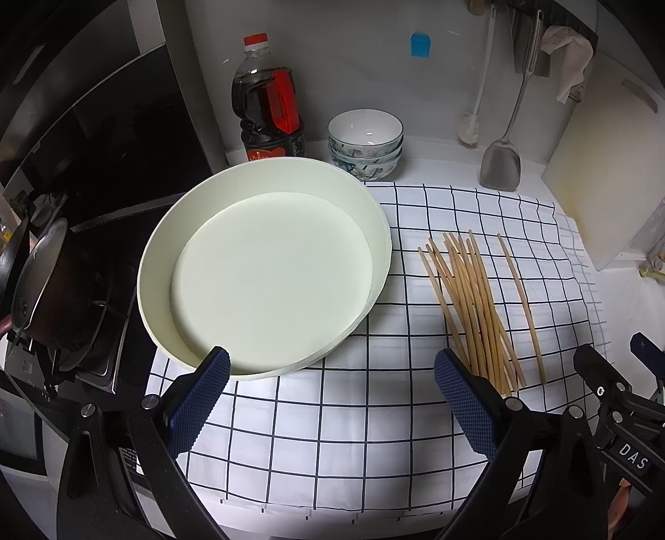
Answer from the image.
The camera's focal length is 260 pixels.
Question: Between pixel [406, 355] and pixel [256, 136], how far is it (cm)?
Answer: 35.4

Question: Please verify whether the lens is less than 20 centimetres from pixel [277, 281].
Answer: nope

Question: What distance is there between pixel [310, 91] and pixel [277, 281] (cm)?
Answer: 32.4

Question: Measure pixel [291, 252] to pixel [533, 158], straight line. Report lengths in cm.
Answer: 58.4

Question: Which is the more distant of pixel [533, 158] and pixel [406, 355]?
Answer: pixel [533, 158]

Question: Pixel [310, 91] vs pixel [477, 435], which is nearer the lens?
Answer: pixel [477, 435]

